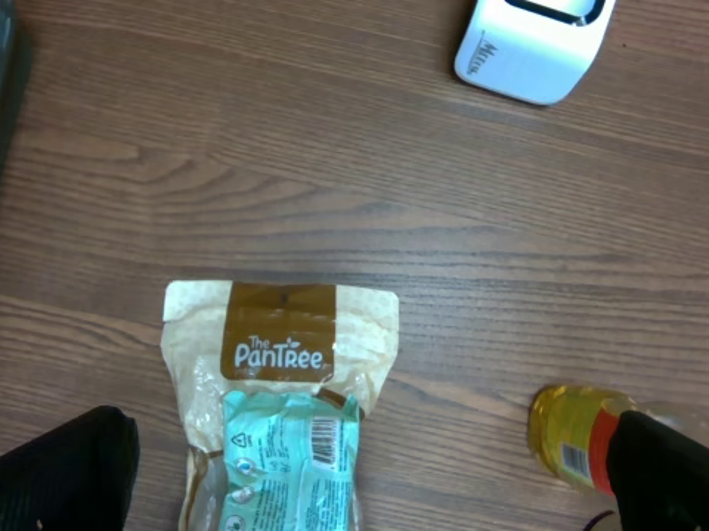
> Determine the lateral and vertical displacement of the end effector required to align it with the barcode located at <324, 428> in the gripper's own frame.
left: 21 mm, down: 129 mm
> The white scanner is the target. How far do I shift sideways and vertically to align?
right: 114 mm, up: 65 mm
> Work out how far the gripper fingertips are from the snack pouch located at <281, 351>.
208 mm
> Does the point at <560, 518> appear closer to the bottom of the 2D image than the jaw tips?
yes
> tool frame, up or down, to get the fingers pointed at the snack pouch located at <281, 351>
down
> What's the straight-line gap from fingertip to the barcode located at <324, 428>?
186 mm
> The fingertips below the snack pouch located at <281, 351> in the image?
yes
